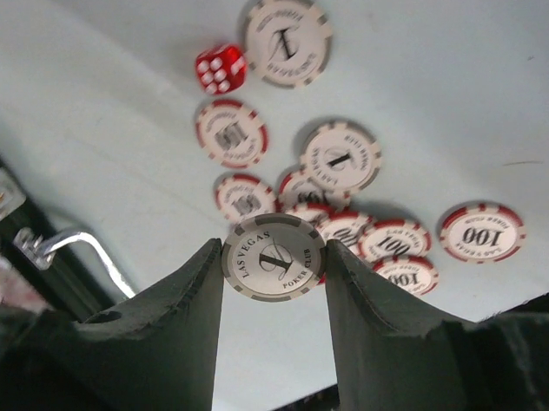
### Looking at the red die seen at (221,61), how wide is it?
2.3 cm

